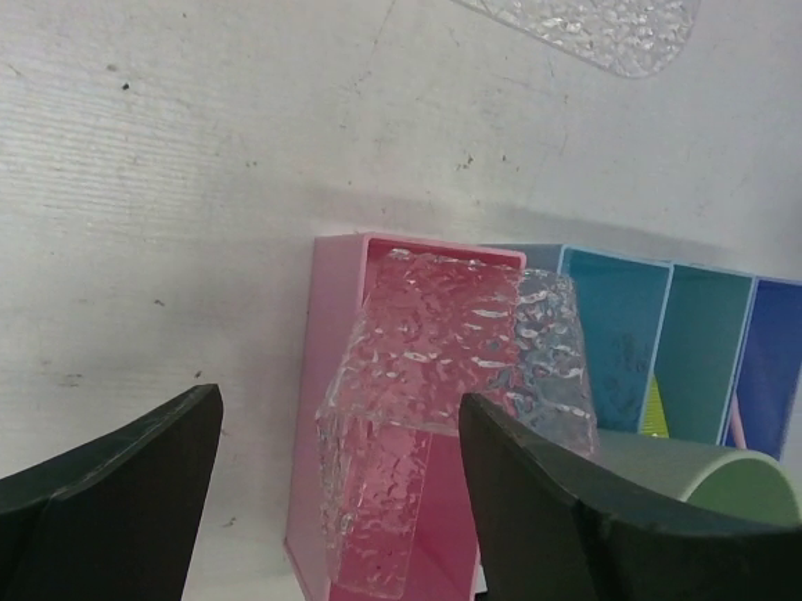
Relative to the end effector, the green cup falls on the right.
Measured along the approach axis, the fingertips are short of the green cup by 1.2 cm.
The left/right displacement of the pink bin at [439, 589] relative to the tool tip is 4.5 cm to the right.
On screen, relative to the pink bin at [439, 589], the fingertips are higher.
